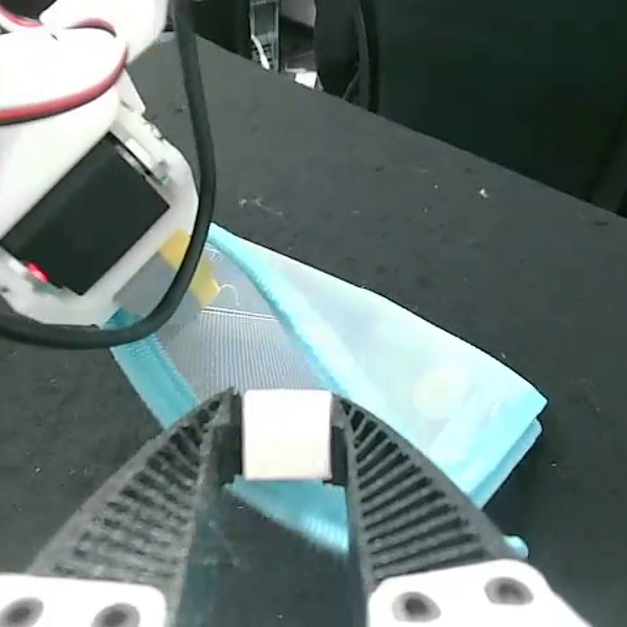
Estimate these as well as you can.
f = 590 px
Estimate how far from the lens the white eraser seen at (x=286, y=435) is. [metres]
0.125 meters
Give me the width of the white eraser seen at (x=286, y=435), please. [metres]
0.019 meters
